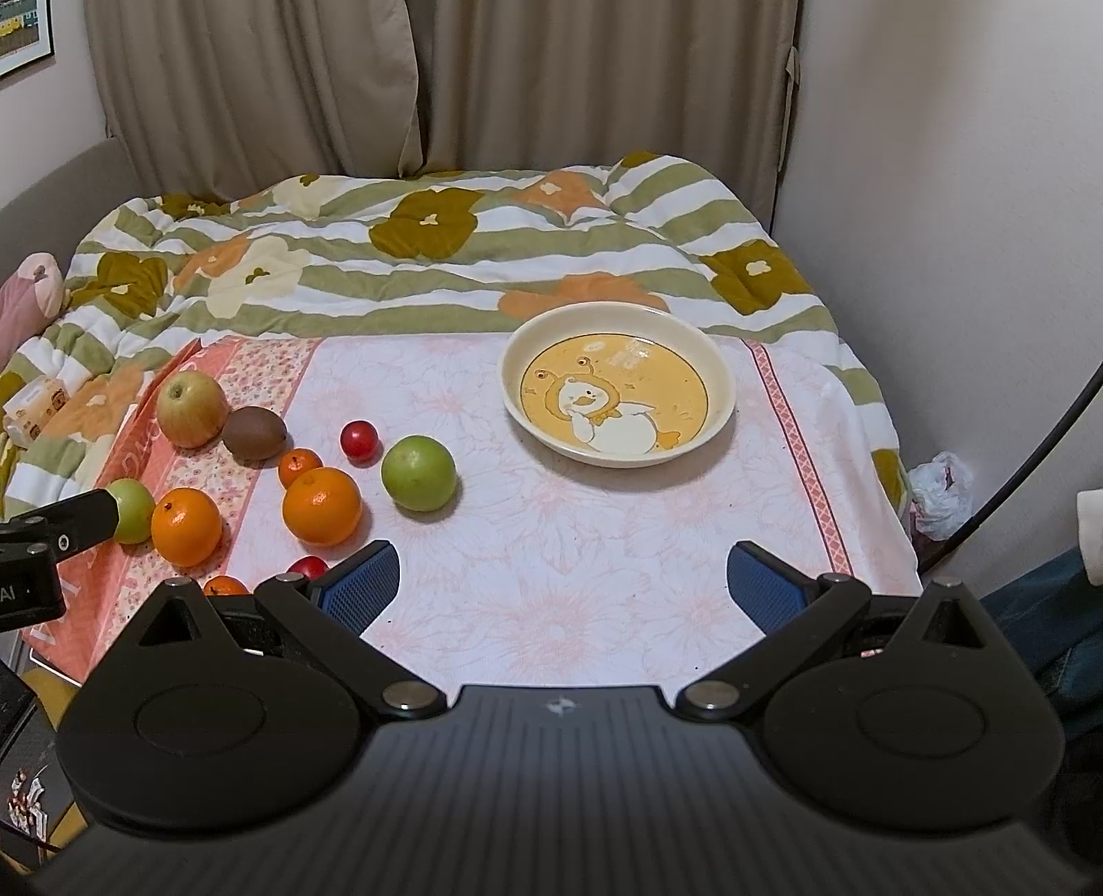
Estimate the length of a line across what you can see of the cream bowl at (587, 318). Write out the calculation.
Real size ≈ 19.5 cm
Edge pixels: (500, 384), (735, 384)
Apparent size = 735 - 500 = 235 px
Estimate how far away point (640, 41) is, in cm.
108.7
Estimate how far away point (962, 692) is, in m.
0.044
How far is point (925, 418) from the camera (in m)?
0.813
